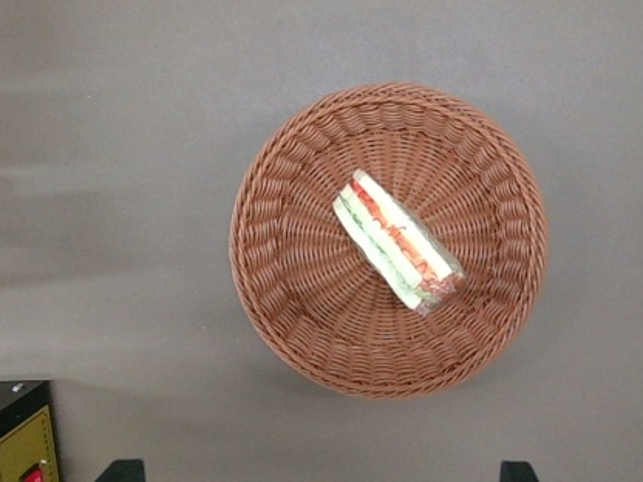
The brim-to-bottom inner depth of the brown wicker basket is 5 centimeters.
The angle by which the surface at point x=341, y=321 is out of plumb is 86°.
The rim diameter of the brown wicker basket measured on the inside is 28 centimeters.
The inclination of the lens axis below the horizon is 82°.
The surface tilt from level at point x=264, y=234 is 56°.
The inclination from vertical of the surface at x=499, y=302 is 38°.
